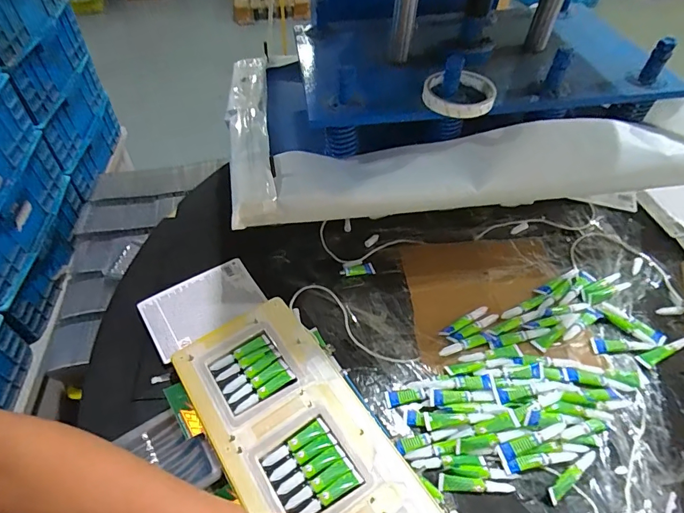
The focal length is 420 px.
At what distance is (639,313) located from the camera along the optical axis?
0.631m

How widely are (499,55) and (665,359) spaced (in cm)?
46.7

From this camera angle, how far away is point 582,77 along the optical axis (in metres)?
0.585

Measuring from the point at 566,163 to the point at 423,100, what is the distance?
0.636ft

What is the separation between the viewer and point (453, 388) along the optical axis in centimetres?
53.6

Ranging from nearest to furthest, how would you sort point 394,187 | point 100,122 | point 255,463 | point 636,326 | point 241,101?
point 255,463 < point 394,187 < point 636,326 < point 241,101 < point 100,122

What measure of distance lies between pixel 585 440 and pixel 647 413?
3.57 inches

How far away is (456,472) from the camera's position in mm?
488

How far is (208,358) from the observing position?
53.3 centimetres

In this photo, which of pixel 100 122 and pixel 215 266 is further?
pixel 100 122

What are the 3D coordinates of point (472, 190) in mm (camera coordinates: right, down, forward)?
(167, -86, 567)

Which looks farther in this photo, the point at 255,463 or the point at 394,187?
the point at 394,187

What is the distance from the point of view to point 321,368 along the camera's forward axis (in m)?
0.530

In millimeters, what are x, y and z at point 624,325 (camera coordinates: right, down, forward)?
(384, 94, 616)

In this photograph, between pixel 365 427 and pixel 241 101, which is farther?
pixel 241 101

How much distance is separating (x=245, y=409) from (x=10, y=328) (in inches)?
20.16

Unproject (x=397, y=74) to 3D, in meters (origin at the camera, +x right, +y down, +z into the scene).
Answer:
(0.074, -0.254, 0.596)

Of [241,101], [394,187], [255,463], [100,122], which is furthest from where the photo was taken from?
[100,122]

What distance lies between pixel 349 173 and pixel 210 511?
410 mm

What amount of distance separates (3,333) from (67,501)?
1.700ft

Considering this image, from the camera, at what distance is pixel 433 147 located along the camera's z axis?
0.579m

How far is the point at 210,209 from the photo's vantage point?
2.425ft

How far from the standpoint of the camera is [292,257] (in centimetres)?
68.4
